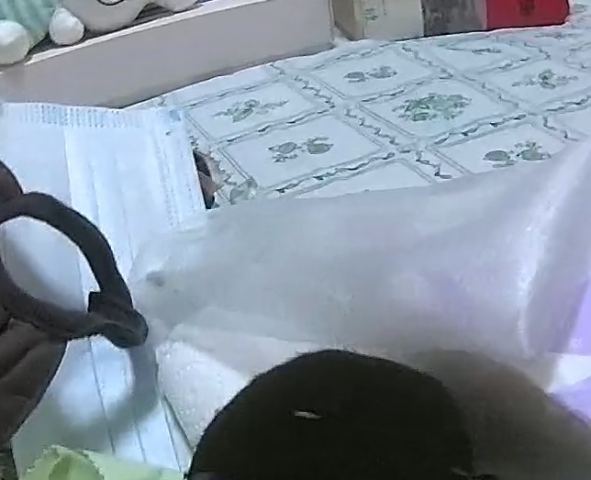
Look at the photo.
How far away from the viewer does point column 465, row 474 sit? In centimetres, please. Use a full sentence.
From the viewpoint of this photo, point column 465, row 474 is 13.5 centimetres away.
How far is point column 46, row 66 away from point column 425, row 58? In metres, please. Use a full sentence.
Measured point to point, point column 46, row 66 and point column 425, row 58 are 0.301 metres apart.
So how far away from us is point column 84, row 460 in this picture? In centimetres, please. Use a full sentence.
Looking through the camera, point column 84, row 460 is about 17.6 centimetres away.
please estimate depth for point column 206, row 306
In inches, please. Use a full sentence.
The camera sees point column 206, row 306 at a depth of 8.7 inches.
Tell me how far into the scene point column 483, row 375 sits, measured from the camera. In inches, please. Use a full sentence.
The depth of point column 483, row 375 is 5.9 inches.
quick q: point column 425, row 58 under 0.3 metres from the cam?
no
